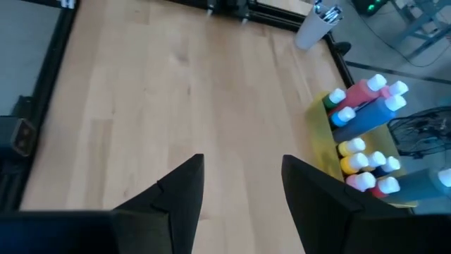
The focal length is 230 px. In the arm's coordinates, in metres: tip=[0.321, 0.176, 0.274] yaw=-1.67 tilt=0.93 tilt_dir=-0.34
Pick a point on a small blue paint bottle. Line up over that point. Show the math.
Small blue paint bottle: at (340, 117)
Spot straight below the gripper: (174, 231)
Error right in the picture ≈ 0.311 m
Error up in the picture ≈ 0.220 m
Picture right, in the arm's axes = (cos(yaw), sin(yaw)) = (cos(-1.67), sin(-1.67)) = (-0.099, -0.995)
Picture up, in the arm's axes = (-sin(yaw), cos(yaw)) = (0.995, -0.099)
Move = error right × picture right + error up × picture up = 0.311 × (-0.099, -0.995) + 0.220 × (0.995, -0.099) = (0.188, -0.331) m
New position = tip + move = (0.321, 0.176) + (0.188, -0.331) = (0.509, -0.155) m
Distance to move = √(0.188² + (-0.331)²) = 0.381 m
Lined up to begin with (within 0.02 m)? 0.381 ≥ 0.02, so no
